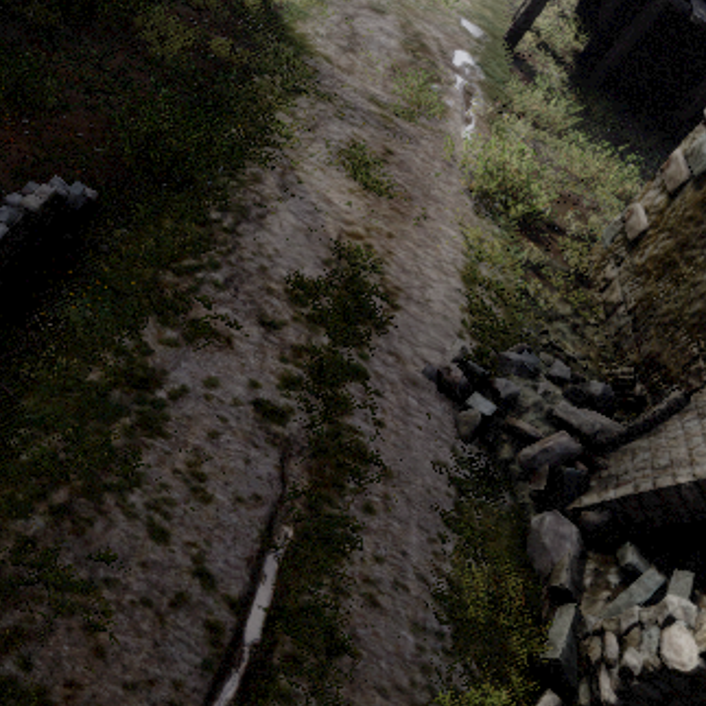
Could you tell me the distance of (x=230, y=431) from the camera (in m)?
5.99

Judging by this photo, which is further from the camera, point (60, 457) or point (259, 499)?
point (259, 499)

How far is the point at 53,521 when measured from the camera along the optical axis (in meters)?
4.77

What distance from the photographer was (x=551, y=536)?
657 centimetres

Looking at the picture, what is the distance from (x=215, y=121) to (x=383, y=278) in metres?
3.13

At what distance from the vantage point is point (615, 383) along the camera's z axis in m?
9.13

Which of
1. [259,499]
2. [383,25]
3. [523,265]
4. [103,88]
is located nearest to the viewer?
[259,499]

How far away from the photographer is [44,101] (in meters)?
8.35

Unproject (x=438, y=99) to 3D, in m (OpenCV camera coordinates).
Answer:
(1.60, -4.91, 13.63)

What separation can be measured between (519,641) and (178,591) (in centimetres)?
274

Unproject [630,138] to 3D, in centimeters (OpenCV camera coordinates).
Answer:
(670, -523, 1749)

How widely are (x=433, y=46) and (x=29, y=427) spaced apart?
44.1 ft

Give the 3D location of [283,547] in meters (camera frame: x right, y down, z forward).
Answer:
(-0.56, 1.50, 5.40)

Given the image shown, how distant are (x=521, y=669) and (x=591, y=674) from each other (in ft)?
1.69

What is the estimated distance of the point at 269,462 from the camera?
19.6ft

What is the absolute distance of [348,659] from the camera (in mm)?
5013

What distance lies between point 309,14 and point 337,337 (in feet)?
31.6

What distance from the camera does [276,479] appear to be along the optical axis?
5.87 meters

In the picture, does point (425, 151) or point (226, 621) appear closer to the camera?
point (226, 621)

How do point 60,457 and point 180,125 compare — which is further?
point 180,125

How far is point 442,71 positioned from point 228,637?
13015 mm

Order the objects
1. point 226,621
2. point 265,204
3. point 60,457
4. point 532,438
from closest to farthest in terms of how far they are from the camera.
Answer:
1. point 226,621
2. point 60,457
3. point 532,438
4. point 265,204

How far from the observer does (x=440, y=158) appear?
11.8 m
